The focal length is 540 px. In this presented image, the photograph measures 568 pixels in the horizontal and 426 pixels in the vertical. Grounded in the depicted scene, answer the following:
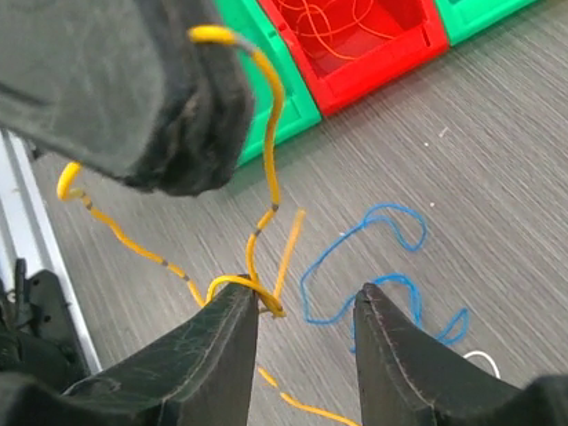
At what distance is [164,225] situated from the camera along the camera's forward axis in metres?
0.477

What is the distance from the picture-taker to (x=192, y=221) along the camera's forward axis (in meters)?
0.470

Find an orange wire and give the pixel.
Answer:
(268, 161)

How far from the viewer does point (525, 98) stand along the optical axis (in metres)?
0.426

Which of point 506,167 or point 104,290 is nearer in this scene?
point 506,167

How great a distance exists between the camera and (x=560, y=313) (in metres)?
0.344

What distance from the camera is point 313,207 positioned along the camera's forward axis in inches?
17.29

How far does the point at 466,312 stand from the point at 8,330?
300 millimetres

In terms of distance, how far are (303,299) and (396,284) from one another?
70 mm

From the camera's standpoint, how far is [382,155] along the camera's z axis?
0.442 m

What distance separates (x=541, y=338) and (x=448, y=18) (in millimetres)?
256

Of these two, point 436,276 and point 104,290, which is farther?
point 104,290

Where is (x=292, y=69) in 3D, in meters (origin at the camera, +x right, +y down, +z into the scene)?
(0.007, -0.113, 0.429)

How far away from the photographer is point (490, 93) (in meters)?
0.439

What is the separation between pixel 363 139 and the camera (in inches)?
17.93

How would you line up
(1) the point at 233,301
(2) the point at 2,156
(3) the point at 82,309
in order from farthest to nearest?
(2) the point at 2,156 > (3) the point at 82,309 > (1) the point at 233,301

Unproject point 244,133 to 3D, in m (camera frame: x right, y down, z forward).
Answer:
(-0.005, -0.009, 0.065)

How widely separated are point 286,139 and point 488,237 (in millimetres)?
194
